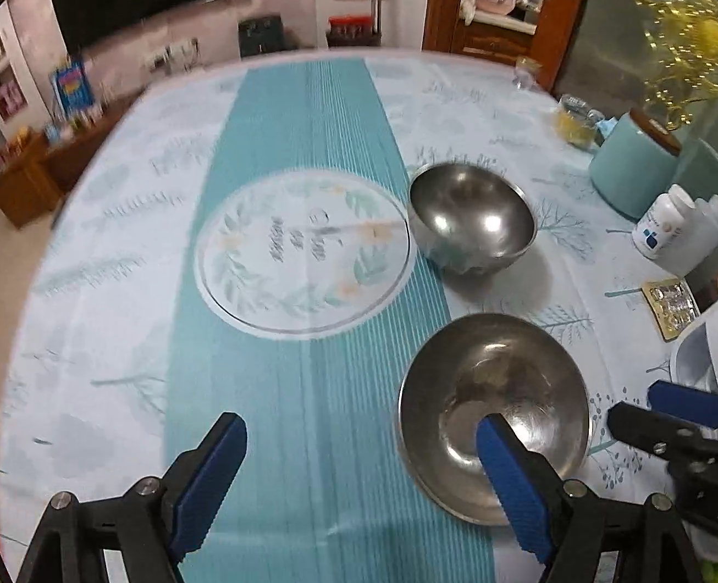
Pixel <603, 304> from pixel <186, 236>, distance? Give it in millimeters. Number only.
410
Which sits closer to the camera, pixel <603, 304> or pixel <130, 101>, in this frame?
pixel <603, 304>
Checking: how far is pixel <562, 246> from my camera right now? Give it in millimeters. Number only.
302
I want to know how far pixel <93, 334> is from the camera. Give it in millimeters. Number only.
239
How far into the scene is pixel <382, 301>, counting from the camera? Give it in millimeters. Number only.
261
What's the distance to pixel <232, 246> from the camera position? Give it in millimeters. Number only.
289
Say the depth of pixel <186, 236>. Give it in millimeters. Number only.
297
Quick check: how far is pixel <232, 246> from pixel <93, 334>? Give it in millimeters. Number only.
159
